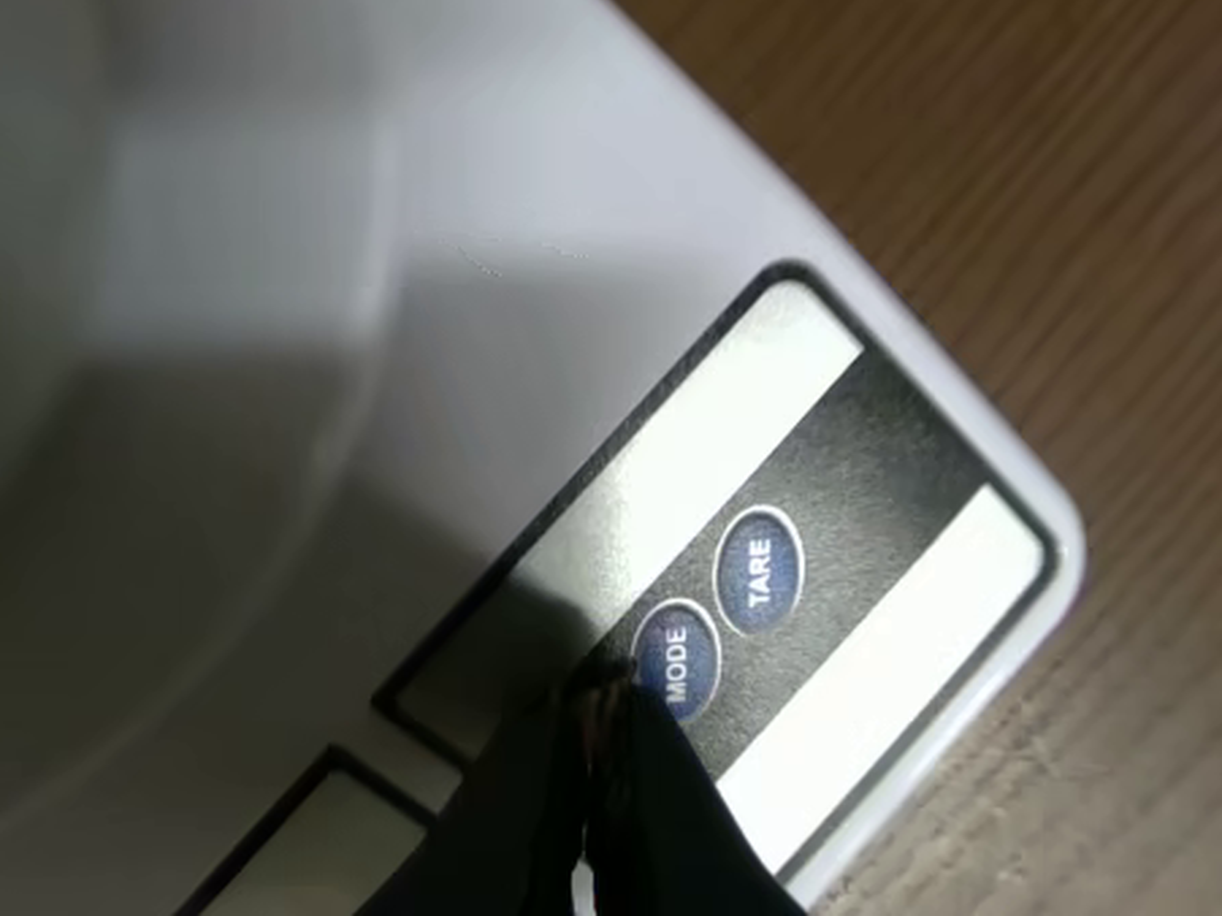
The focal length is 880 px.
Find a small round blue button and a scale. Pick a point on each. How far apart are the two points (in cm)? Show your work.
Small round blue button: pixel (760, 559), depth ≈ 10.3 cm
Scale: pixel (657, 456), depth ≈ 9.8 cm
Gap in the image plane ≈ 1.7 cm
Depth gap = 10.3 − 9.8 = 0.5 cm
Total distance = √(gap in the image plane² + depth gap²) = √(1.7² + 0.5²) = 1.8 cm
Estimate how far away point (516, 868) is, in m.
0.060
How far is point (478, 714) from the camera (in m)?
0.098
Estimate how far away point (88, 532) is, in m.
0.087
